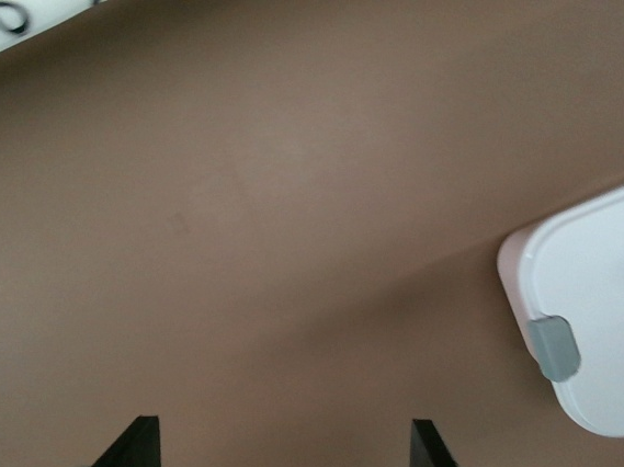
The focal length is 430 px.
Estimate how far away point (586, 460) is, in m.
0.594
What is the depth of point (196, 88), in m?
0.523
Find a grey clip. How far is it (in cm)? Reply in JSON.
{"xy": [557, 353], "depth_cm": 41.3}
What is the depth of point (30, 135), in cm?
54.0
